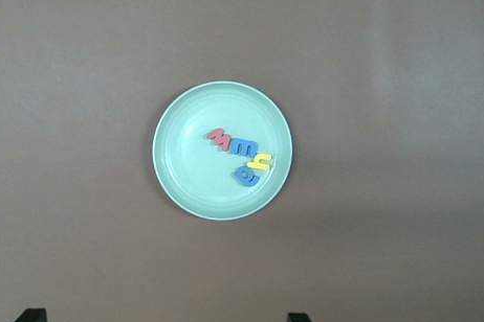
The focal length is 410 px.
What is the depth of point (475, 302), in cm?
64.2
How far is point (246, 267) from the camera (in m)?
0.631
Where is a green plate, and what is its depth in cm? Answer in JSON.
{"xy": [190, 165], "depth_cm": 60.5}
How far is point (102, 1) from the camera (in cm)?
57.8
